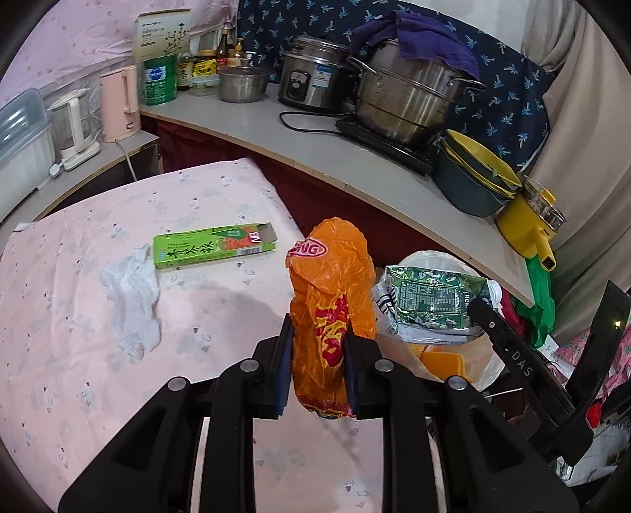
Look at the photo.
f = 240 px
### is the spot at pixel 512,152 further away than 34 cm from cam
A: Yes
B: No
A

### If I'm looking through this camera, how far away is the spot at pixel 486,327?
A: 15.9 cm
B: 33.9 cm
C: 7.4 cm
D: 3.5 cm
A

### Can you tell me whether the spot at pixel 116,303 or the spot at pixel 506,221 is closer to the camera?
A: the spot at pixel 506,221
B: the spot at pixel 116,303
B

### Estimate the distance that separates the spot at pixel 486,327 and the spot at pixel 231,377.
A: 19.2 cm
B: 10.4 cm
A

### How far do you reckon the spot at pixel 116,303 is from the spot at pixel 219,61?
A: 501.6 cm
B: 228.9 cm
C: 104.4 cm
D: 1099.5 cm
C

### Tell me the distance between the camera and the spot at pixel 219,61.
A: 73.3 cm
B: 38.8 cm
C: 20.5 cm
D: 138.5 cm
A

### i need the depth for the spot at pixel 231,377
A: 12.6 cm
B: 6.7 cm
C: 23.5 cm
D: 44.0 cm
B

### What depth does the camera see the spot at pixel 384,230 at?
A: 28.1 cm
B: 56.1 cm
B

